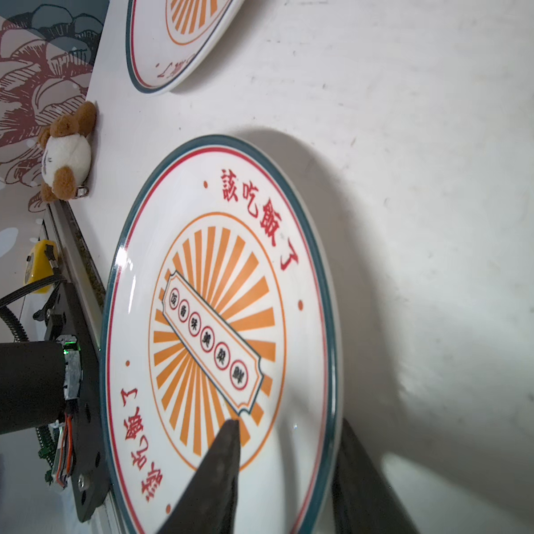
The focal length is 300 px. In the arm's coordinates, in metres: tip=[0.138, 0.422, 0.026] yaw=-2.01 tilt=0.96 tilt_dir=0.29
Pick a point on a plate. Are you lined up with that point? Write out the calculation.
Plate: at (220, 345)
Spot straight below the gripper: (297, 427)
Offset right in the picture ≈ -0.046 m
Offset up in the picture ≈ 0.023 m
Picture right, in the arm's axes = (cos(yaw), sin(yaw)) = (cos(-2.01), sin(-2.01)) = (-0.425, -0.905)
Picture up, in the arm's axes = (-sin(yaw), cos(yaw)) = (0.905, -0.425)
Move = offset right × picture right + offset up × picture up = -0.046 × (-0.425, -0.905) + 0.023 × (0.905, -0.425) = (0.040, 0.032) m
New position = tip + move = (0.138, 0.422) + (0.040, 0.032) = (0.178, 0.454) m
Length of the move = √(0.040² + 0.032²) = 0.051 m
Lined up (within 0.02 m)? 0.051 ≥ 0.02, so no
